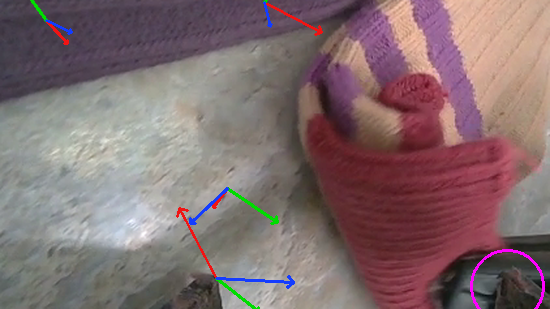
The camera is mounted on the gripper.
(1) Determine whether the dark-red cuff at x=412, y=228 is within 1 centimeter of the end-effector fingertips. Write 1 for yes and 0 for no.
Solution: 0
